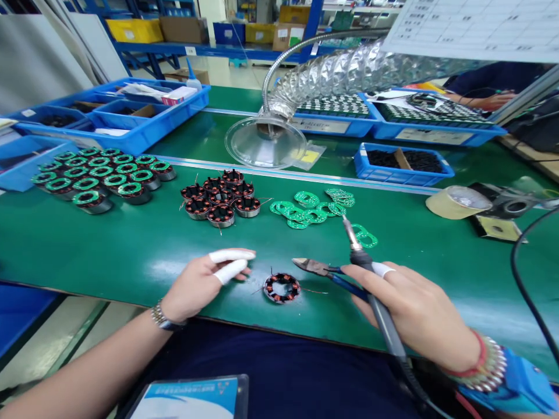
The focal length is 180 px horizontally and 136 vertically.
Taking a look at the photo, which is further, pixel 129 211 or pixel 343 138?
pixel 343 138

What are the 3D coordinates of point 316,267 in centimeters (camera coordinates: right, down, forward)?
(4.3, 9.2, 22.7)

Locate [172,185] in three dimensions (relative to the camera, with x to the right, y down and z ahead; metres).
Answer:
(-0.265, -0.080, 0.420)

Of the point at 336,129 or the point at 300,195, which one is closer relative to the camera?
the point at 300,195

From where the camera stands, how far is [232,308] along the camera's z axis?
25.9 centimetres

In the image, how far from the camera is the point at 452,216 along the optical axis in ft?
1.443

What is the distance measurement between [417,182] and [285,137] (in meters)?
0.372

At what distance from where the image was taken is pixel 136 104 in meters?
0.549

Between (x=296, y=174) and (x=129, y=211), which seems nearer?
(x=129, y=211)

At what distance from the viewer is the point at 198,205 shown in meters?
0.347

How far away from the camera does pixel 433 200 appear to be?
45.4cm

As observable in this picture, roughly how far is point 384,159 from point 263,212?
39.1 cm

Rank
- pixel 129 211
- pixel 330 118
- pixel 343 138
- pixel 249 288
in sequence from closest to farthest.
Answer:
pixel 249 288 < pixel 129 211 < pixel 330 118 < pixel 343 138

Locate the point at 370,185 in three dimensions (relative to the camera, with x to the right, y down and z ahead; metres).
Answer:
(0.222, -0.081, 0.486)

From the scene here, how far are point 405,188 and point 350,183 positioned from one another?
13.6cm

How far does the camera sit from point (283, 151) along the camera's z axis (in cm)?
49.0

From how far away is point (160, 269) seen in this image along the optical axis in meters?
0.272

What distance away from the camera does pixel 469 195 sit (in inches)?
18.04

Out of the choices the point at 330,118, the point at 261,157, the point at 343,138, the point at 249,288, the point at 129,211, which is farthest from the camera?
the point at 343,138

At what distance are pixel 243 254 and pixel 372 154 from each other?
0.506m

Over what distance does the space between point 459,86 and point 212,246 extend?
156.7 centimetres

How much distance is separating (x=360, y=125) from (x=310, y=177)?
33.8 cm

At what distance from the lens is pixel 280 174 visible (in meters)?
0.486
